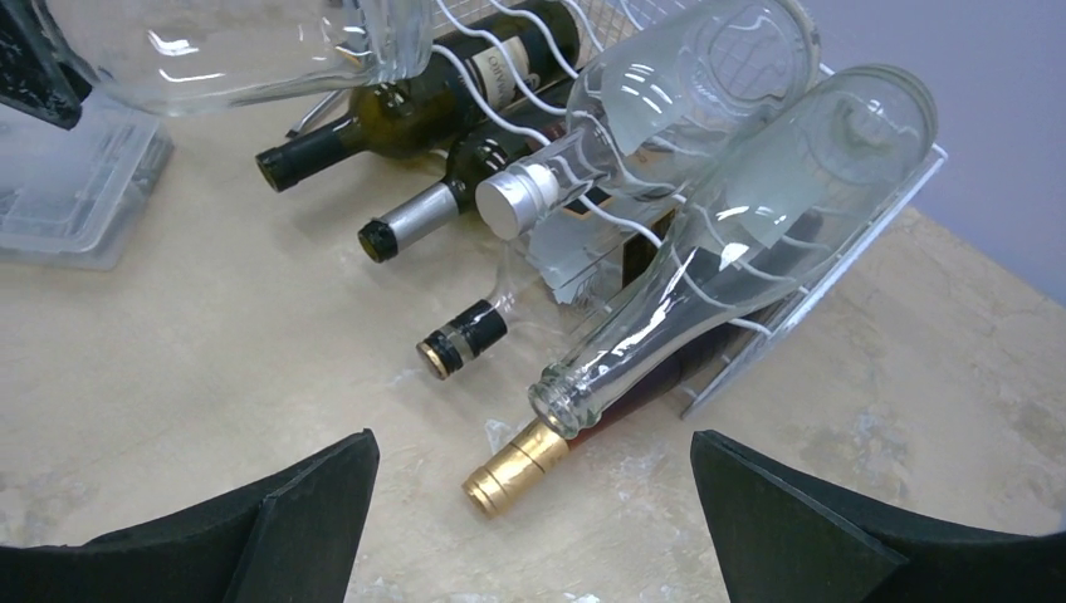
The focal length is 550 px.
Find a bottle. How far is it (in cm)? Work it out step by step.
Location: (690, 84)
Edges: (599, 56), (687, 172)
Size in pixels = √((687 − 599)² + (172 − 56)²) = 146 px
Physical size ≈ 8.6 cm
Distance from the camera = focal length × physical size ÷ size in pixels = 550 × 8.6 ÷ 146 = 32.4 cm
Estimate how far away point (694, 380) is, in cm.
41.0
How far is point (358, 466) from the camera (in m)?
0.129
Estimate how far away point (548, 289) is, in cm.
39.6
